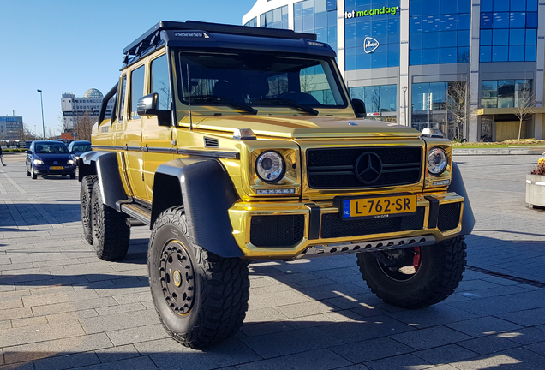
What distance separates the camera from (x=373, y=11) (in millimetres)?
50938

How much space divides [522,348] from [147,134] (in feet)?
12.2

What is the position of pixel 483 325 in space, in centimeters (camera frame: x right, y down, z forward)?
(175, 116, 430)

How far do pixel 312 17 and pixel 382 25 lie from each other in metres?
7.71

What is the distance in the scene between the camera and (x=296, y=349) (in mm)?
3828

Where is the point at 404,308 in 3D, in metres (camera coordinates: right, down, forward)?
(1.22, 1.15, 4.80)

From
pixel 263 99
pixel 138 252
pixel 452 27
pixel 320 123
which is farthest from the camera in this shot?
pixel 452 27

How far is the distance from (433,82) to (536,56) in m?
10.1

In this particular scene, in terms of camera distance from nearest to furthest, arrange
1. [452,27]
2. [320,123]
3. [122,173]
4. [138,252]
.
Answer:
[320,123] → [122,173] → [138,252] → [452,27]

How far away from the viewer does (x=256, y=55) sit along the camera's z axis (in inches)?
192

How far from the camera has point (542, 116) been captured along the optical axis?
54469 millimetres

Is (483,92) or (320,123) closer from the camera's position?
(320,123)

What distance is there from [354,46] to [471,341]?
50.8 metres

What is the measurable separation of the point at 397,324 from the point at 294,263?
7.82 ft

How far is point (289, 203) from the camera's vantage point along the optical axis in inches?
136

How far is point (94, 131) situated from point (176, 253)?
4383mm

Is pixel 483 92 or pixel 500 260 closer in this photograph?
pixel 500 260

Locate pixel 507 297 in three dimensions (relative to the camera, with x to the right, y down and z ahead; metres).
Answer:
(2.29, 1.10, 5.03)

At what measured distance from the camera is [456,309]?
474cm

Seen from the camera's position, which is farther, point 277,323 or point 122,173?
point 122,173

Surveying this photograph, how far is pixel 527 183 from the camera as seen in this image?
10.8 metres

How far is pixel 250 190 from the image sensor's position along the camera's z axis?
3.42 meters

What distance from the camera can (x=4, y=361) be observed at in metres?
3.65
